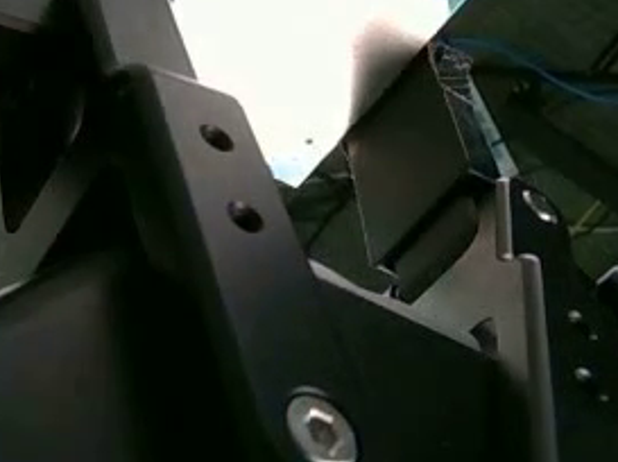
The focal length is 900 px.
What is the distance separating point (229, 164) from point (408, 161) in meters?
0.071

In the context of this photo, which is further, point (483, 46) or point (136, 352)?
point (483, 46)

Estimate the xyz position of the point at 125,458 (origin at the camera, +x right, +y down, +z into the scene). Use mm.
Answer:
(-14, 17, 68)

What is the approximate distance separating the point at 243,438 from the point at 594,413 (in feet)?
0.147

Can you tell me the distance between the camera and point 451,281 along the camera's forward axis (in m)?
0.127

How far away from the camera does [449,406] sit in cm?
9.5

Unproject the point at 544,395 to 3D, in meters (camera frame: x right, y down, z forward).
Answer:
(0.023, 0.016, 0.094)

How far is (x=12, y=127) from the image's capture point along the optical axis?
0.367ft

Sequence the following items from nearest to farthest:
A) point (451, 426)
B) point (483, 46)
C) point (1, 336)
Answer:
point (1, 336) < point (451, 426) < point (483, 46)

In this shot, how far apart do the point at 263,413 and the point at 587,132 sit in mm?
1454

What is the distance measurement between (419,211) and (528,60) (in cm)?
123.9

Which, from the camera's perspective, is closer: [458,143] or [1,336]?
[1,336]

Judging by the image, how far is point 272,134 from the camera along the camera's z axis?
16.8 cm

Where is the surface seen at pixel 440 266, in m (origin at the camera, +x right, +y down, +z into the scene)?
(0.020, 0.005, 0.140)

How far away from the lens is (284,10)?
0.152 m

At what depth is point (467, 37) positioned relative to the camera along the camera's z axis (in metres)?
1.294

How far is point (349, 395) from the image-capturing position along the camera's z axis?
7.5cm

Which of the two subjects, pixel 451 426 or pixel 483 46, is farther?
pixel 483 46

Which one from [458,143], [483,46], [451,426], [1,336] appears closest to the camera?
[1,336]

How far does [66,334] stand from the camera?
0.242ft

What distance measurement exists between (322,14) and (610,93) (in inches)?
49.44

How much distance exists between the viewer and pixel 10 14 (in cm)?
10.6

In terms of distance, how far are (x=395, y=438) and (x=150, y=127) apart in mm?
38
